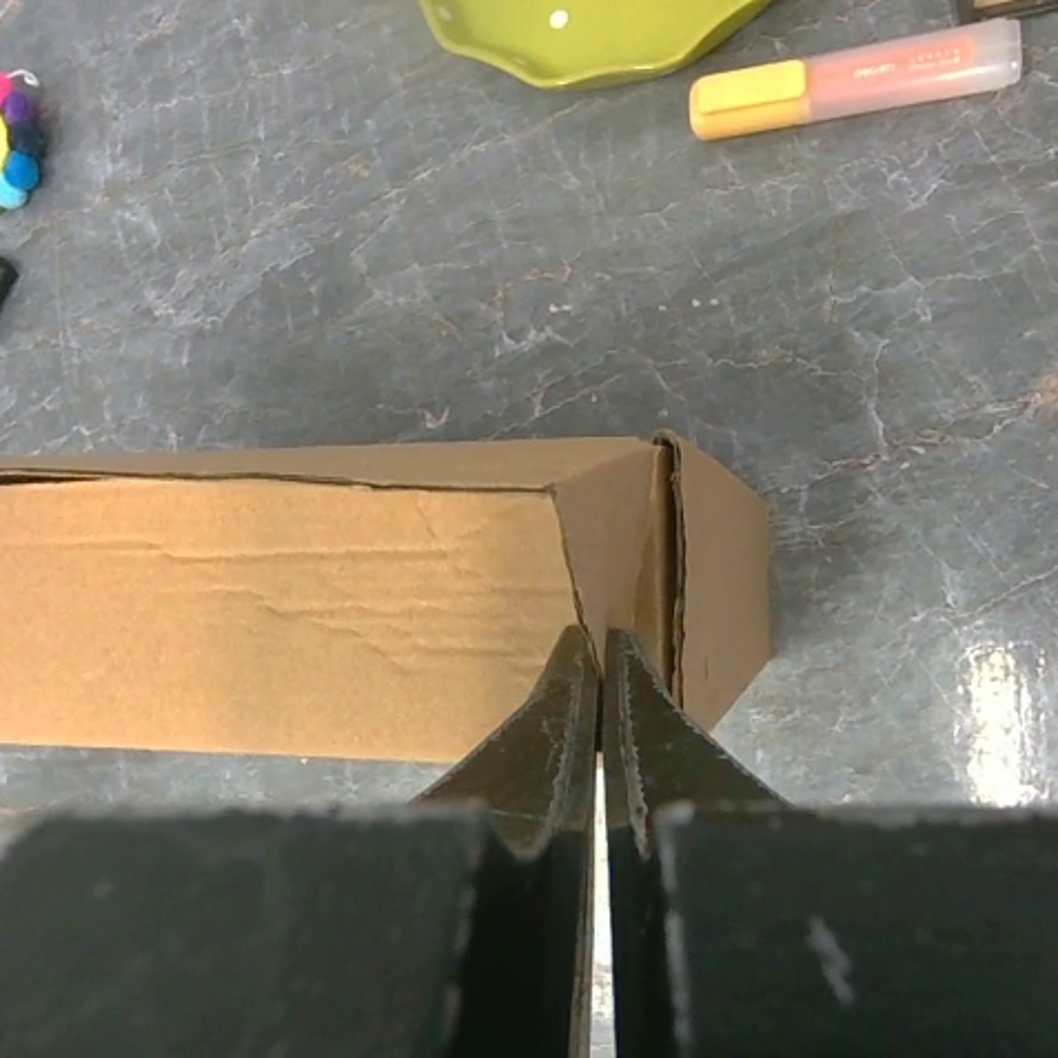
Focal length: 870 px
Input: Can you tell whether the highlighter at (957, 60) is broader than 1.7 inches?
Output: no
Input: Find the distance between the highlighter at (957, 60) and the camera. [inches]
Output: 11.9 inches
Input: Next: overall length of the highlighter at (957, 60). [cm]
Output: 11.7 centimeters
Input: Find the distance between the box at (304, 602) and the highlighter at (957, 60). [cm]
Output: 28.6 centimeters
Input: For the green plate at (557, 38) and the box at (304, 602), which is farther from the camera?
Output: the green plate
